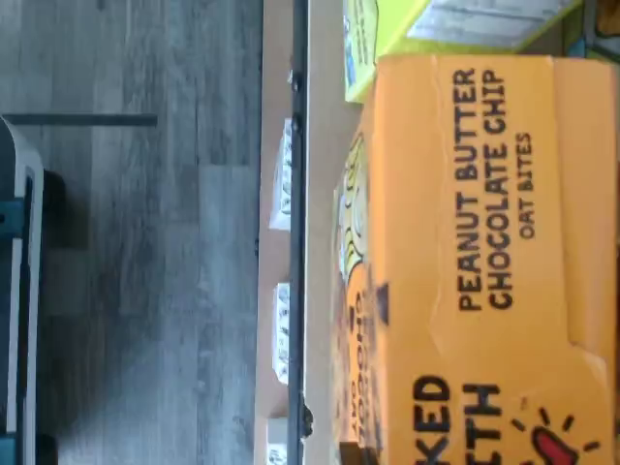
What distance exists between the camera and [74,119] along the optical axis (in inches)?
37.80

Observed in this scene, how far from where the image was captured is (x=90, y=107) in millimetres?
965

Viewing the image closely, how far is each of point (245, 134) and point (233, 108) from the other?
1.93 inches

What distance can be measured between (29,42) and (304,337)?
919 millimetres

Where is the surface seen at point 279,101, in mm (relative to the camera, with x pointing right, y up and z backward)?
(-62, 226, -933)

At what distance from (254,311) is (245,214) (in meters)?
0.163

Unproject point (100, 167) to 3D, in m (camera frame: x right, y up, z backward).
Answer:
(-0.355, 0.124, -0.957)

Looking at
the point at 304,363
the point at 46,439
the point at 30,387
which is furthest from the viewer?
the point at 46,439

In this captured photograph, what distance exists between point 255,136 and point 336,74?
2.431ft

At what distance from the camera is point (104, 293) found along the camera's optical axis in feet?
3.068

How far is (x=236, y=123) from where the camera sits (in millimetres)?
995

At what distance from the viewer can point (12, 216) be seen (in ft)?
1.951

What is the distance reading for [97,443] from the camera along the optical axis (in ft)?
2.978

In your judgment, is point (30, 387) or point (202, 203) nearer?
point (30, 387)

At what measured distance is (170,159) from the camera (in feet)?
3.194

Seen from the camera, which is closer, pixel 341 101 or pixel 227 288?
pixel 341 101

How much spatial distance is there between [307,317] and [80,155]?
810 mm

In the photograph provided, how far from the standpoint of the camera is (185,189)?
0.971 meters

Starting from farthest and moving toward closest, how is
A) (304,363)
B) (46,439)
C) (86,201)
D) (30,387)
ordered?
(86,201)
(46,439)
(30,387)
(304,363)

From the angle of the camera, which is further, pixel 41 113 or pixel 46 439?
pixel 41 113

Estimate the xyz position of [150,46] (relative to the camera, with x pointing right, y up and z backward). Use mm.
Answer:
(-282, 332, -990)

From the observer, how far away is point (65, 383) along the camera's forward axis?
2.992ft

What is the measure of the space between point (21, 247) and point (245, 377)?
0.429 m
